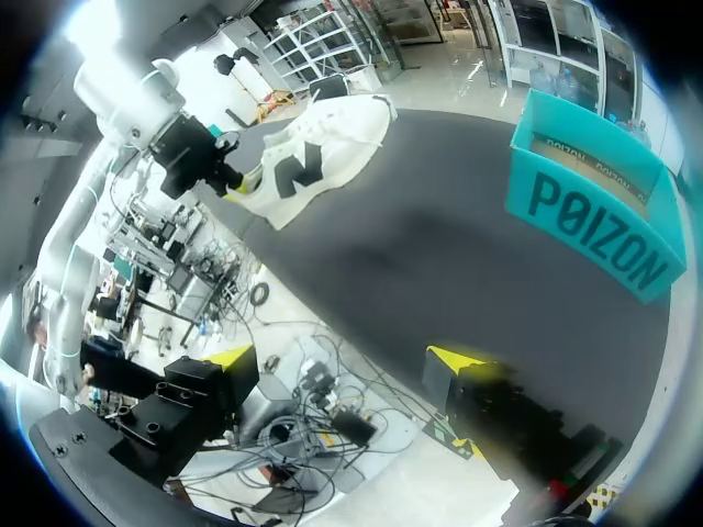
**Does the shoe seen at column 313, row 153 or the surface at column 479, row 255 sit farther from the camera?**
surface at column 479, row 255

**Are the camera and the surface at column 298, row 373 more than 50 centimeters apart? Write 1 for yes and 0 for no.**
1

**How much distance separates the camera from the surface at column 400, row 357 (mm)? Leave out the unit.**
351

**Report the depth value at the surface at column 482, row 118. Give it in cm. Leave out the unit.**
49.2

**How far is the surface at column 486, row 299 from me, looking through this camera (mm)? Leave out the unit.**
325

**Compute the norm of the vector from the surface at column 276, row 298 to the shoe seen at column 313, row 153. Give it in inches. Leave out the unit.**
56.3

